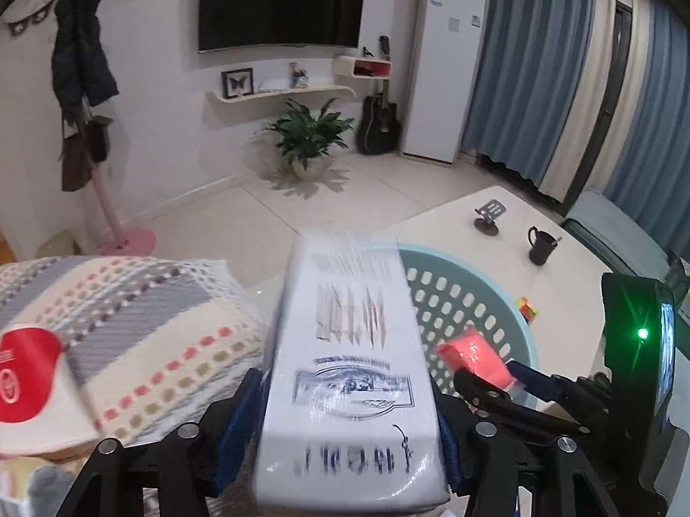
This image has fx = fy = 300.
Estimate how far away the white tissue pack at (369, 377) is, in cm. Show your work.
True span ≈ 5.5 cm
Endpoints: (271, 368), (430, 384)
Apparent span = √((430 - 271)² + (384 - 368)²) = 160 px
Depth = focal length × true span / apparent span = 300 × 5.5 / 160 = 10.3 cm
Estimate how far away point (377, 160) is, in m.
2.13
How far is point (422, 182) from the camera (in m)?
1.94
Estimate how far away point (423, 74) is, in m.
1.68
